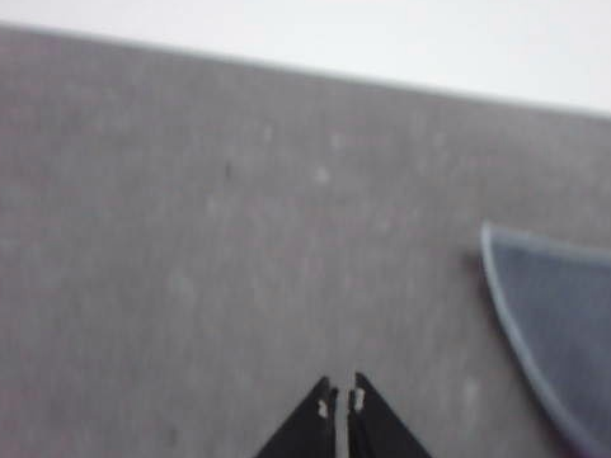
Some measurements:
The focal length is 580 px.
1. Depth reading at the surface at 344,145 in centimeters? Answer in JSON.
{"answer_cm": 54.1}
2. i need the depth for the surface at 139,230
[centimeters] Answer in JSON.
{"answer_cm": 37.3}
3. Report the point-to-point distance between the surface at 587,14 and the surface at 512,246. [centimeters] Answer in JSON.
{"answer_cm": 41.0}
4. What distance separates the surface at 512,246 from the camera in centimeters? Answer in JSON.
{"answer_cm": 42.4}
5. In terms of distance to the camera, which is greater: the surface at 587,14 or the surface at 417,447? Answer in JSON.
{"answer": "surface at 587,14"}
6. Order the surface at 9,38 and the surface at 4,208 by distance to the camera: which is closest? Answer in JSON.
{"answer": "surface at 4,208"}
7. Distance between the surface at 4,208 and the surface at 344,145 please
[centimeters] Answer in JSON.
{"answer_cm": 28.7}
